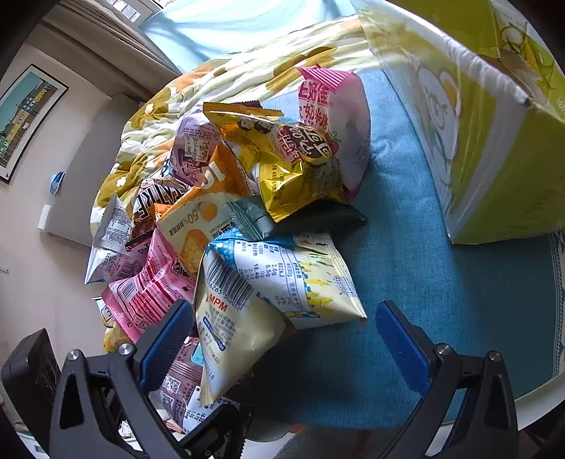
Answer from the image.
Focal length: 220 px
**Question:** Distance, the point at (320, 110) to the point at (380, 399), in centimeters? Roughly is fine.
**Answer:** Looks like 21cm.

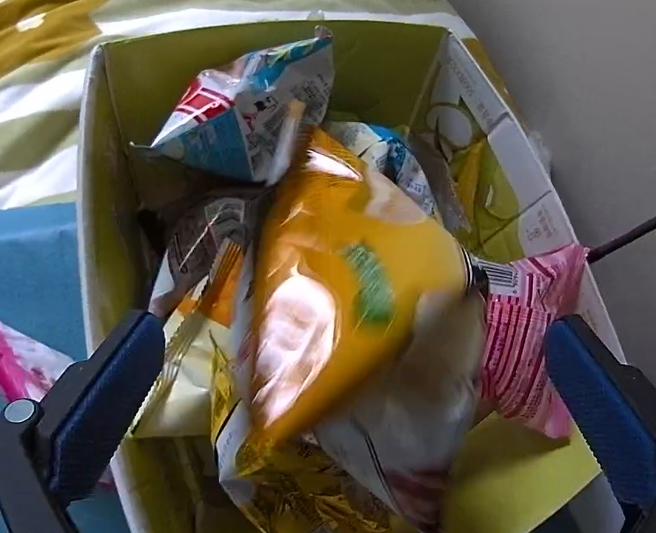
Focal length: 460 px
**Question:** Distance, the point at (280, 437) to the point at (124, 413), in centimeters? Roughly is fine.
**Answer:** Looks like 5cm.

